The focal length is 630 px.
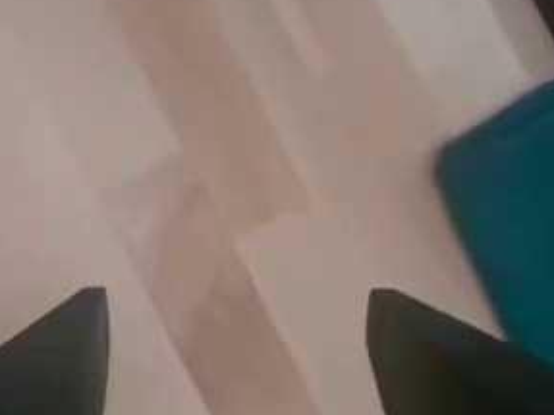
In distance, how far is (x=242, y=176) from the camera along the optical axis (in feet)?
1.007

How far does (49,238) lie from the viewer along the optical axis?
26.4 centimetres

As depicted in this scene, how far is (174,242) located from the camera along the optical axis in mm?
287

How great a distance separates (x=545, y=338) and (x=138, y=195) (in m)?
0.226

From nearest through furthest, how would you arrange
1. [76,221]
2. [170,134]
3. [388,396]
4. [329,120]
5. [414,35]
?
1. [388,396]
2. [76,221]
3. [170,134]
4. [329,120]
5. [414,35]

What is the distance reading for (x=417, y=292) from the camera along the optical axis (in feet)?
1.095

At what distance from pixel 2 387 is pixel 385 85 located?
309 mm

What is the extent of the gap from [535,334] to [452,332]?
0.942ft

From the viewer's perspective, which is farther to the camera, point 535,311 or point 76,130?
point 535,311

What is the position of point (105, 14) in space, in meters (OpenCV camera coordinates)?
(-0.082, -0.092, 0.295)

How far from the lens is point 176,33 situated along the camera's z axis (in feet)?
1.009

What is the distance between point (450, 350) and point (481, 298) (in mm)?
280

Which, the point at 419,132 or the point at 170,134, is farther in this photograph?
the point at 419,132

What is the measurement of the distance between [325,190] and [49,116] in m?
0.139

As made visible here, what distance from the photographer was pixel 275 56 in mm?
327

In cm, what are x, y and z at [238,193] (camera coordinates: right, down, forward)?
(-1.9, -0.6, 30.4)

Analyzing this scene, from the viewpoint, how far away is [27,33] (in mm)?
277

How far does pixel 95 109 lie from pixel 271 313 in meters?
0.126

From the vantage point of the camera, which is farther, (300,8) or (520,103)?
(520,103)

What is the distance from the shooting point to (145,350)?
10.69 inches

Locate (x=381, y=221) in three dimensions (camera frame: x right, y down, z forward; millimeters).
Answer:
(52, 7, 333)

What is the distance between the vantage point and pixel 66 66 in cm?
28.2

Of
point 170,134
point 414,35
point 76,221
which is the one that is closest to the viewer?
point 76,221
